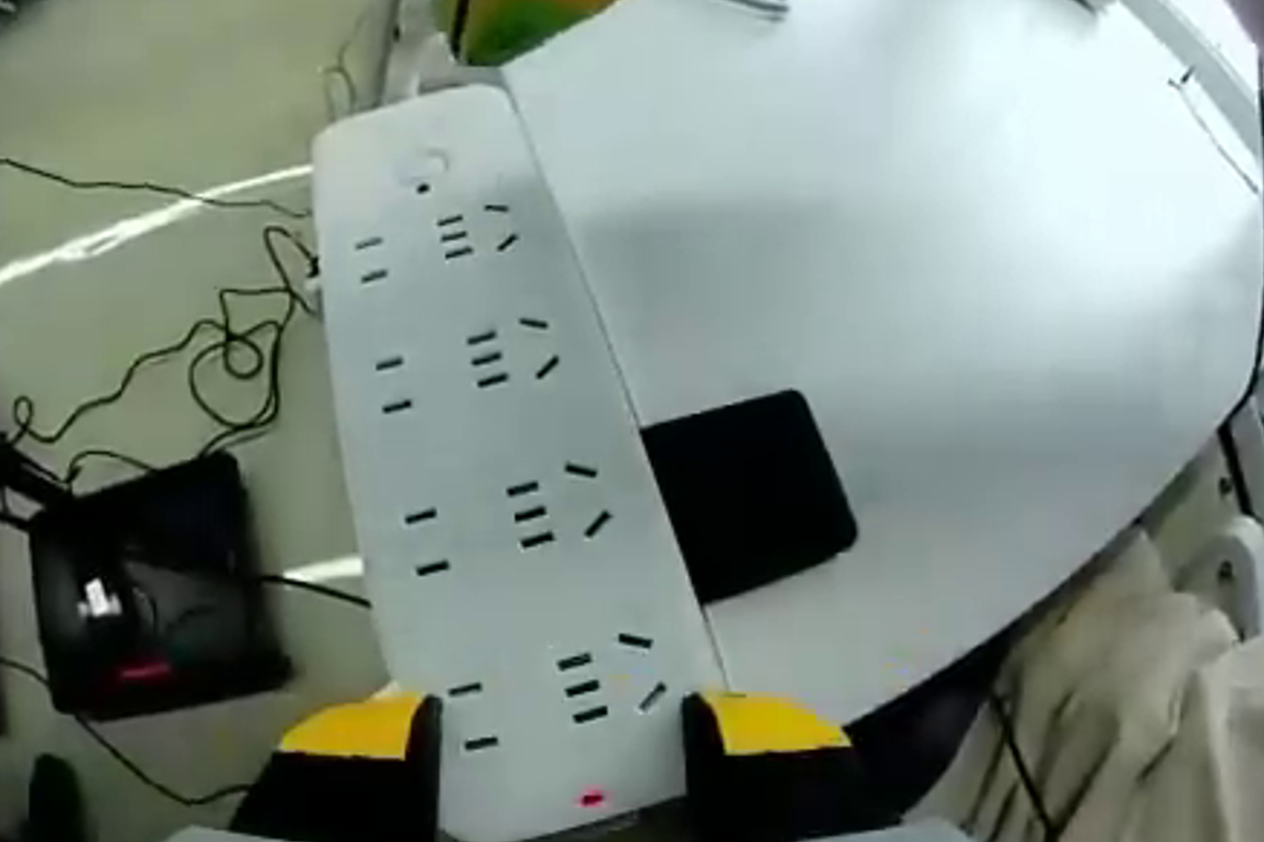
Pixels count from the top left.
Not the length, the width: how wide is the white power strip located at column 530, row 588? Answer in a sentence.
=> The width across the white power strip located at column 530, row 588 works out to 7.2 centimetres.
